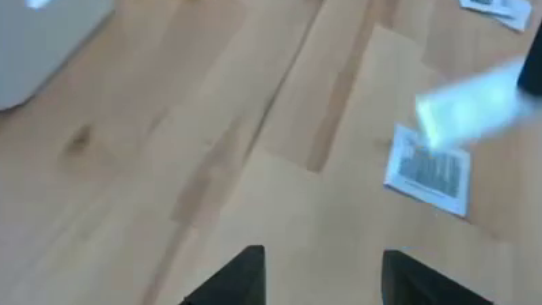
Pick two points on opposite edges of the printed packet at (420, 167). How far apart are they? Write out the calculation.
Physical span ≈ 5.8 cm
Endpoints: (389, 154), (469, 187)
Span in pixels = √((469 − 389)² + (187 − 154)²) = 87 px
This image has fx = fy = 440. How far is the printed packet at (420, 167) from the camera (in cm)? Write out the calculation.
Depth = focal length × physical span / span in pixels = 440 × 5.8 / 87 = 29.3 cm
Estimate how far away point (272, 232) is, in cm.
23.6
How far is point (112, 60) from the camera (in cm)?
26.1
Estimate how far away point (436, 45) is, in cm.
35.0
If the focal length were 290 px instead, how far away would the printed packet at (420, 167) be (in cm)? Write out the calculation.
Depth = focal length × physical span / span in pixels = 290 × 5.8 / 87 = 19.3 cm
